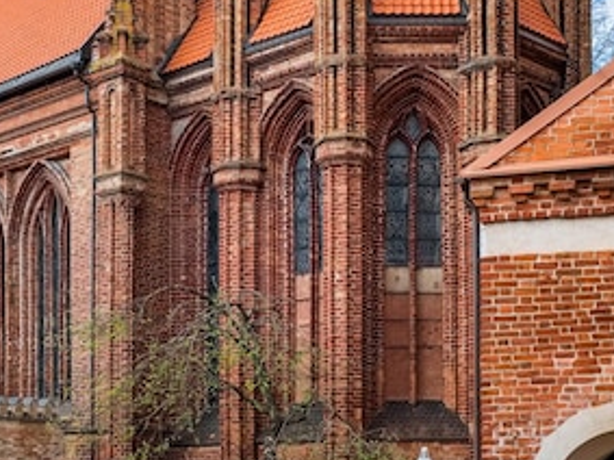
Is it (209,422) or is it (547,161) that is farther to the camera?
(209,422)

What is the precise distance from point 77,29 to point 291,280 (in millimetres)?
8987

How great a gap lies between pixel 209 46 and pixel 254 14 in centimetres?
138

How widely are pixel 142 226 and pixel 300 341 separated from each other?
14.1 ft

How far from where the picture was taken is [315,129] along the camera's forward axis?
24490mm

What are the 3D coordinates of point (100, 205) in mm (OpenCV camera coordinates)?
(-3879, -467, 27457)

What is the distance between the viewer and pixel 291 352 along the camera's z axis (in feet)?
81.6

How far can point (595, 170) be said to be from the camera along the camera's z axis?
40.0ft

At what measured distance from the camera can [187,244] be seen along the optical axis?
2788cm

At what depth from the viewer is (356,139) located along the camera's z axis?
79.2 feet

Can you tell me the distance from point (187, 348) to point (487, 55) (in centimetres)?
689

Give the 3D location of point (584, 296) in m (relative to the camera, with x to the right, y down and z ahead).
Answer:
(2.28, 0.54, 12.33)

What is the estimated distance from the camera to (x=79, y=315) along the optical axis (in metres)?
28.4

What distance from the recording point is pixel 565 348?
12397mm

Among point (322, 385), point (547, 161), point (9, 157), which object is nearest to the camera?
point (547, 161)

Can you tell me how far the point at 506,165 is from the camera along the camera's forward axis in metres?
12.5

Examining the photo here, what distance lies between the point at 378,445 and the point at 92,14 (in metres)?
13.0

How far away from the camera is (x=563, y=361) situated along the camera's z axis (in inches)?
488

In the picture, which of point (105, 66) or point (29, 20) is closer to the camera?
point (105, 66)

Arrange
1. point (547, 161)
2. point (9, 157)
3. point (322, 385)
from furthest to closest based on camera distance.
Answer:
point (9, 157) → point (322, 385) → point (547, 161)

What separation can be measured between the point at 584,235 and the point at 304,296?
13296mm

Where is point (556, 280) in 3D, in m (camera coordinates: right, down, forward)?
(2.06, 0.42, 12.38)
